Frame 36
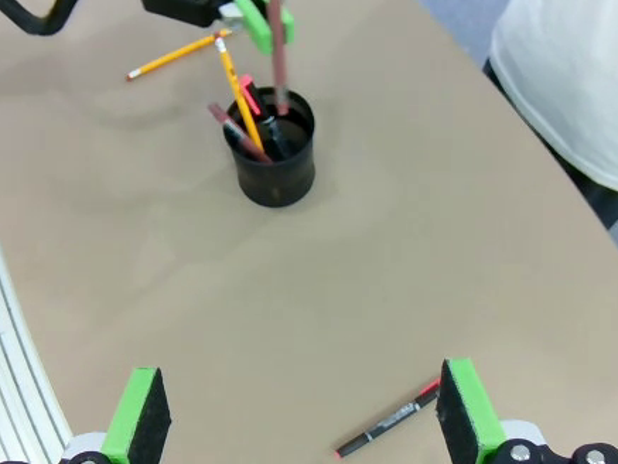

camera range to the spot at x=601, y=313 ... 48.5 cm
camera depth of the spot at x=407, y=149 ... 55.1 cm
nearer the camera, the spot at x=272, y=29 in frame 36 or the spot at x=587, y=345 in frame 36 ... the spot at x=272, y=29 in frame 36
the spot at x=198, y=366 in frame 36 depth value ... 47.4 cm
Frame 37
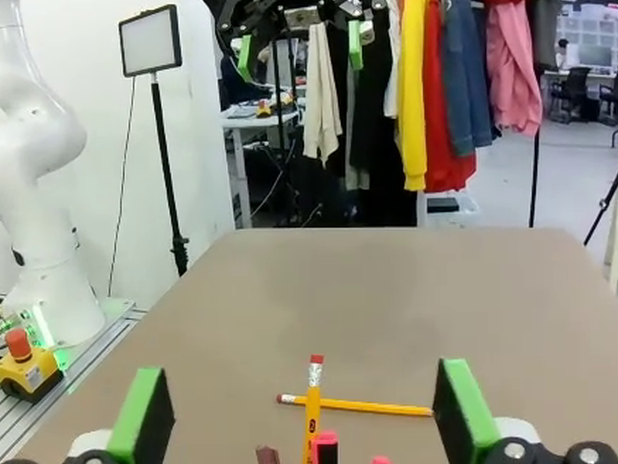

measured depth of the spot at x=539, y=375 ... 45.8 cm
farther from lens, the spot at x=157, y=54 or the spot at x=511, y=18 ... the spot at x=511, y=18
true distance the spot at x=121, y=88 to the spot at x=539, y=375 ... 161.7 cm
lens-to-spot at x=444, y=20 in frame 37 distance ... 162.6 cm
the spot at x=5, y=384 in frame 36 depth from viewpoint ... 59.2 cm
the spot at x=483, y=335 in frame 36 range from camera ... 48.1 cm
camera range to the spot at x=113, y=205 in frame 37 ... 179.5 cm
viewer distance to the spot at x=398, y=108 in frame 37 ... 172.1 cm
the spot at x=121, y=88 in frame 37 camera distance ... 165.5 cm
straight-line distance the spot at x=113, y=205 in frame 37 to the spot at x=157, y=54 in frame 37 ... 95.2 cm
